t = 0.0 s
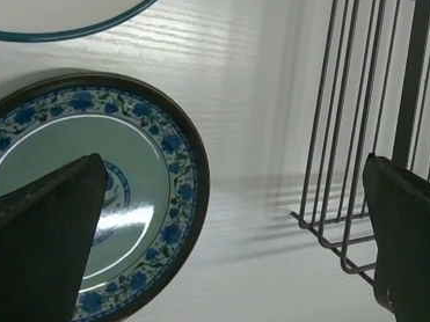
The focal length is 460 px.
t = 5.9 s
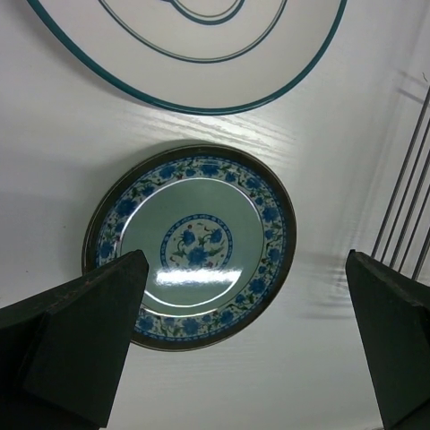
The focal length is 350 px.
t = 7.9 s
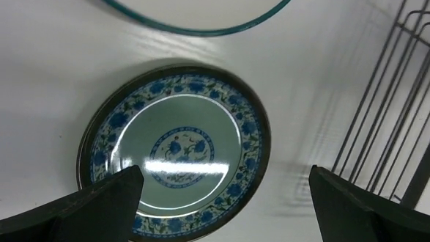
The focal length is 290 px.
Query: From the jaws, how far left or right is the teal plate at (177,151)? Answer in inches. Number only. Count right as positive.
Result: -1.6
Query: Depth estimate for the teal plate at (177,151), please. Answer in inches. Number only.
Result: 8.9
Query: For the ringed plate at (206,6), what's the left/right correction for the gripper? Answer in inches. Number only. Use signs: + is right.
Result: -0.5
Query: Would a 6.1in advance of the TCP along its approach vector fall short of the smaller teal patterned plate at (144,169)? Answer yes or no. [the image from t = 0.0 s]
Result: no
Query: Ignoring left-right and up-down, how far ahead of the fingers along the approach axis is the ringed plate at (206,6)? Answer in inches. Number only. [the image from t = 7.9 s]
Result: 4.4
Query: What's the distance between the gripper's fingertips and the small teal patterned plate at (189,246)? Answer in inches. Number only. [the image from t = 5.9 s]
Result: 4.3
